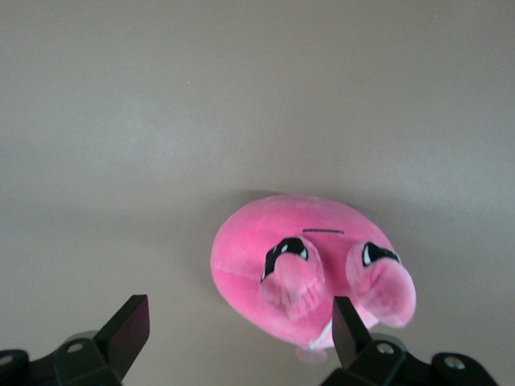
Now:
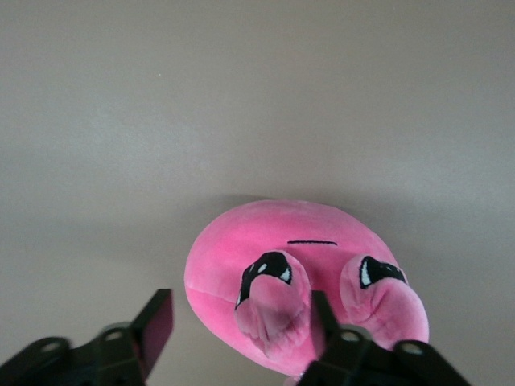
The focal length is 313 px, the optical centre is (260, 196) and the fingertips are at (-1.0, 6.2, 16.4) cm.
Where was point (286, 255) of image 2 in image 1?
[302, 240]
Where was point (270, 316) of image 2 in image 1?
[292, 284]
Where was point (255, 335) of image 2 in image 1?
[278, 302]
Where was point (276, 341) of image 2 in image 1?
[296, 303]
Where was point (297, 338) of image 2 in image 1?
[312, 303]
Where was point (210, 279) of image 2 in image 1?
[236, 260]
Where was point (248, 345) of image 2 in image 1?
[267, 316]
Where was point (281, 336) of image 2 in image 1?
[300, 300]
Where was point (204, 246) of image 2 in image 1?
[230, 233]
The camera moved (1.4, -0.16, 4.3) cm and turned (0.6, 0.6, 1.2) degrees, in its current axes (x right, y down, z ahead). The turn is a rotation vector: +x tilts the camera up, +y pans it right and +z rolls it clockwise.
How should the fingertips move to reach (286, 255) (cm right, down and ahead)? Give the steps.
Match in image 1: (302, 240)
Lens distortion: small
Without the rotation = (302, 240) rotated by (-0.6, -0.6, -1.2) degrees = (300, 242)
Parallax in x = 300 − 286 = 14 px
Pixels from centre = 300 − 260 = 40 px
Depth = (focal length × move right − pixels from centre × move ahead) ÷ parallax = (313 × 1.4 − 40 × 4.3) ÷ 14 = (438.2 − 172) ÷ 14 = 266.2 ÷ 14 = 19.0 cm
Right of the camera = (x − centre x) × depth ÷ focal length = (286 − 260) × 19.0 ÷ 313 = 1.6 cm
Down from the camera = (y − centre y) × depth ÷ focal length = (255 − 196) × 19.0 ÷ 313 = 3.6 cm
From the fingertips = (right, down, depth) − fingertips = (1.6, 3.6, 19.0) − (-1.0, 6.2, 16.4) = (2.6, -2.6, 2.6) cm
Between the fingers? no
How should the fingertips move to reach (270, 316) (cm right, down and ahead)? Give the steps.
Match in image 1: (292, 284)
Lens distortion: small
Without the rotation = (292, 284) rotated by (-0.6, -0.6, -1.2) degrees = (291, 287)
Parallax in y = 287 − 316 = -29 px
Pixels from centre = 287 − 196 = 91 px
Depth = (focal length × move down − pixels from centre × move ahead) ÷ parallax = (313 × (-0.16) − 91 × 4.3) ÷ (-29) = (-50.08 − 391.3) ÷ (-29) = -441.38 ÷ (-29) = 15.2 cm
Right of the camera = (x − centre x) × depth ÷ focal length = (270 − 260) × 15.2 ÷ 313 = 0.5 cm
Down from the camera = (y − centre y) × depth ÷ focal length = (316 − 196) × 15.2 ÷ 313 = 5.8 cm
From the fingertips = (right, down, depth) − fingertips = (0.5, 5.8, 15.2) − (-1.0, 6.2, 16.4) = (1.5, -0.4, -1.2) cm
Between the fingers? yes
